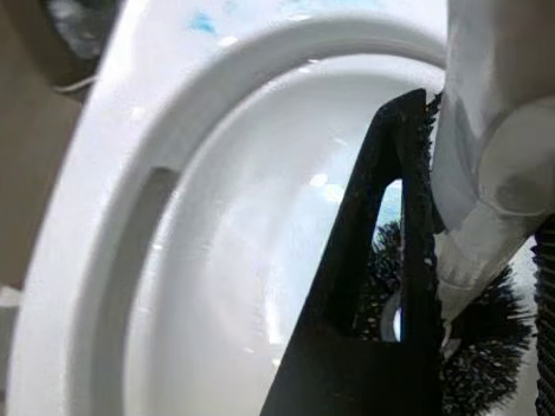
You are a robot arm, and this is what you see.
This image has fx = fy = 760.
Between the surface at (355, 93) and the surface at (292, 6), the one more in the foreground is the surface at (292, 6).
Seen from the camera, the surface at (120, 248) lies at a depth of 55 cm.
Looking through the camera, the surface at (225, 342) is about 62 cm away.
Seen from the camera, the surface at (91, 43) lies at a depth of 73 cm.
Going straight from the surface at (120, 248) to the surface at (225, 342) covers 12 cm.
